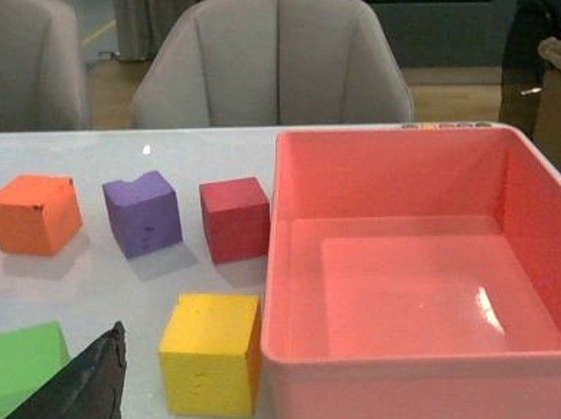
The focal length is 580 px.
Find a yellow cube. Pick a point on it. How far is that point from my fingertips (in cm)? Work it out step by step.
Where the fingertips would meet: pixel (338, 337), depth ≈ 10.0 cm
Yellow cube: pixel (211, 341), depth ≈ 38.2 cm
Ahead = object depth - fingertip depth = 38.2 - 10.0 = 28.2 cm
Right of the fingertips ≈ -6.3 cm
Down from the fingertips ≈ 6.6 cm
Straight-line distance = √(ahead² + right² + down²) = √(28.2² + (-6.3)² + 6.6²) = 29.6 cm
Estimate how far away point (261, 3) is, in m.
1.024
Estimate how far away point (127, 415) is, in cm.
41.3
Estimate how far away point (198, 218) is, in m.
0.649
